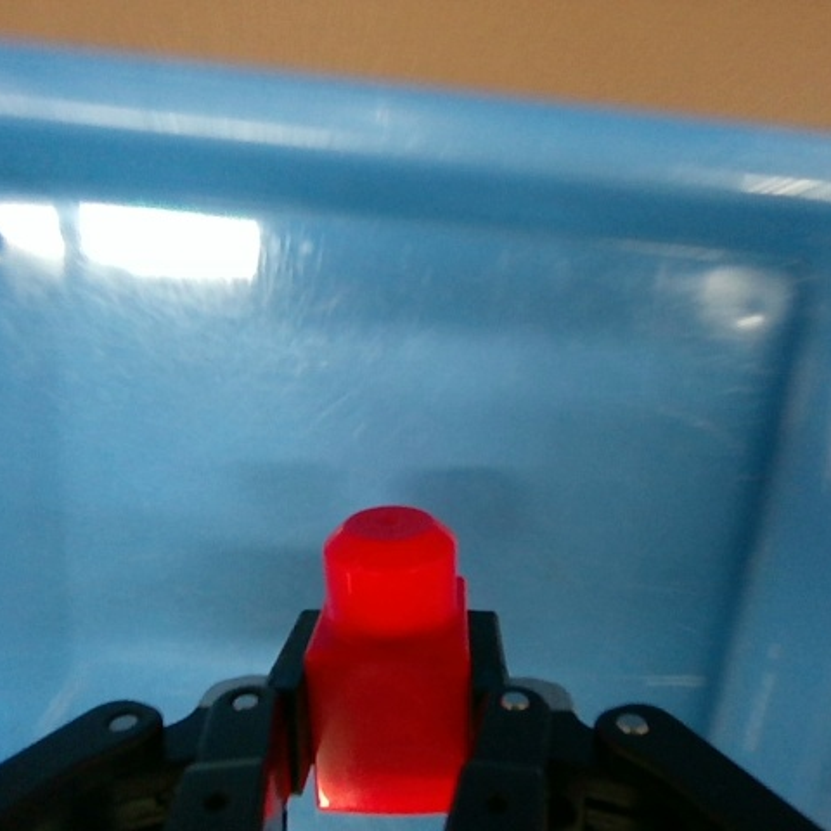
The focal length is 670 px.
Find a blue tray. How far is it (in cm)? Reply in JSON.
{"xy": [203, 312], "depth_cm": 16.7}
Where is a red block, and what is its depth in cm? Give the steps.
Position in the image: (388, 665)
Endpoints: (305, 662), (468, 659)
Size in the image = sqrt((468 - 305)**2 + (662 - 659)**2) = 163 px
True size ~ 3.1 cm
Distance from the camera = focal length * true size / size in the image = 670 * 3.1 / 163 = 12.7 cm
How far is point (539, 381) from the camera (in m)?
0.176
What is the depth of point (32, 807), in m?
0.092
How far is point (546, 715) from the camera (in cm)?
11.4
